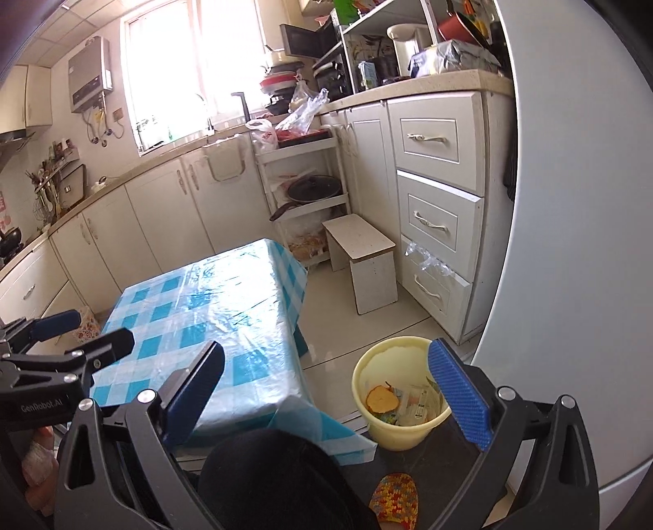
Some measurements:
Of point [156, 186] and point [304, 418], the more distant from the viewpoint is point [156, 186].
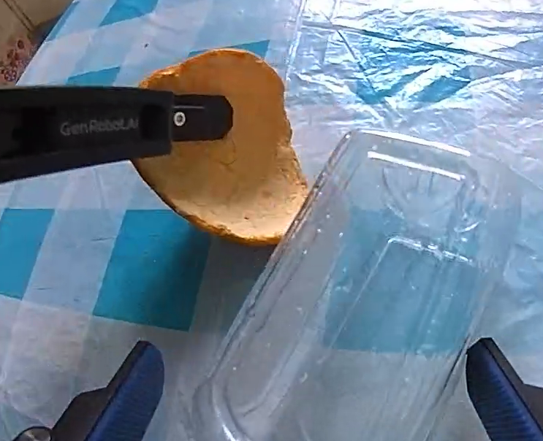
Of point [384, 408] and point [53, 222], the more distant from the viewpoint is point [53, 222].
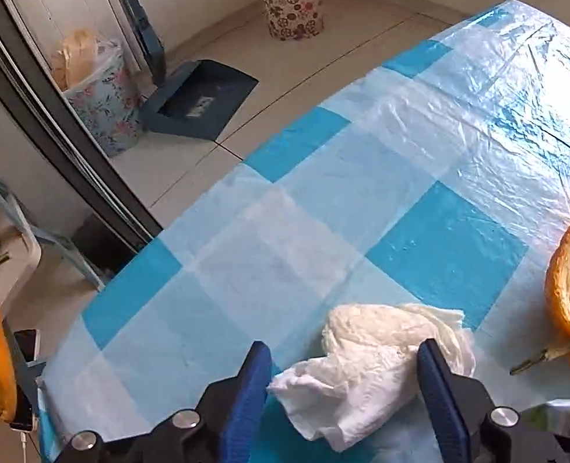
Of point [100, 24] and point [365, 54], the more distant from the viewpoint is point [365, 54].
